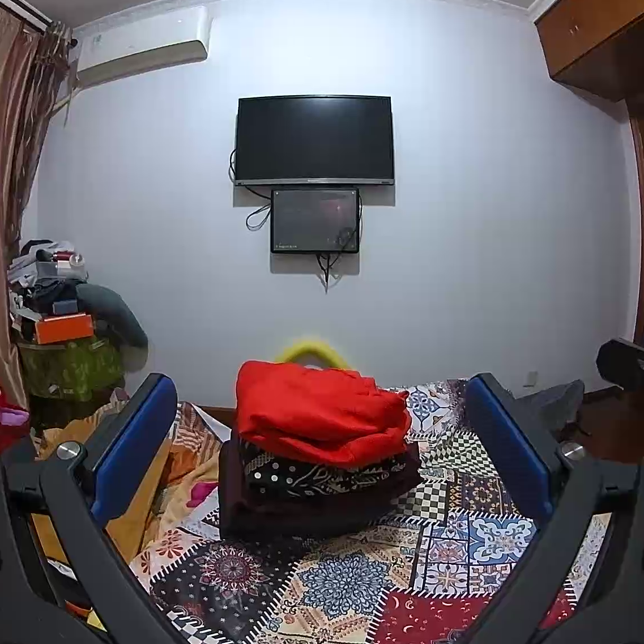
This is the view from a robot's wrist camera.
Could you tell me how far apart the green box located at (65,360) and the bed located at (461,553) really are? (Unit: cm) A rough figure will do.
That's roughly 154 centimetres.
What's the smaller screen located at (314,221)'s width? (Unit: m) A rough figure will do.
Around 0.40 metres across.
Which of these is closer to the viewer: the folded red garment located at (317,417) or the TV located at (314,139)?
The folded red garment is the nearer one.
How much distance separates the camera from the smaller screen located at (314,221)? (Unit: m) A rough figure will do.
About 1.52 metres.
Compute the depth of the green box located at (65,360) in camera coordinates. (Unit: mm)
About 1178 millimetres from the camera.
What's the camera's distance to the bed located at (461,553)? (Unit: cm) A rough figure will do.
Roughly 38 centimetres from the viewpoint.
